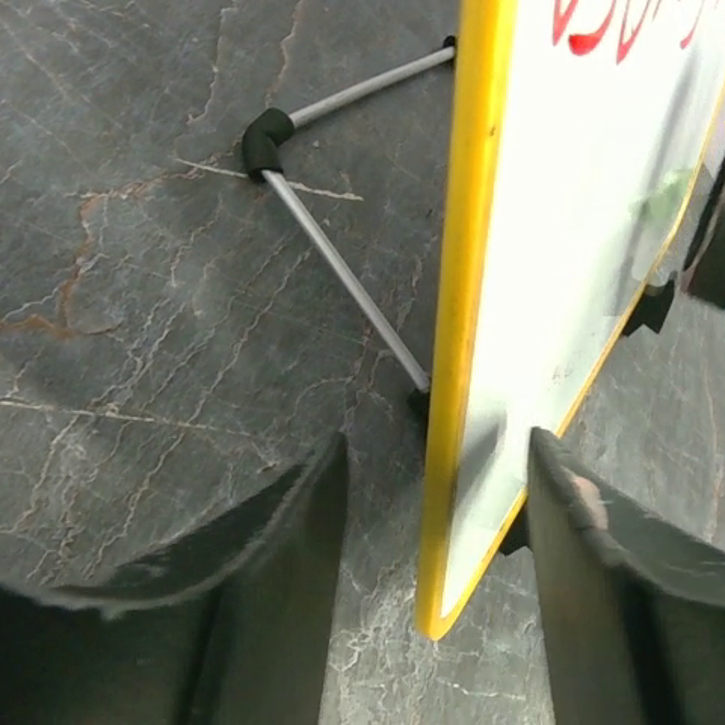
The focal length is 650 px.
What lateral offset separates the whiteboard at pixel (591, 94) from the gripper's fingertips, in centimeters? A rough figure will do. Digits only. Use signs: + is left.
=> -3
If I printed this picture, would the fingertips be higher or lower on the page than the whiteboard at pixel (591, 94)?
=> lower
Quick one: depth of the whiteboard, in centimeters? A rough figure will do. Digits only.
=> 12
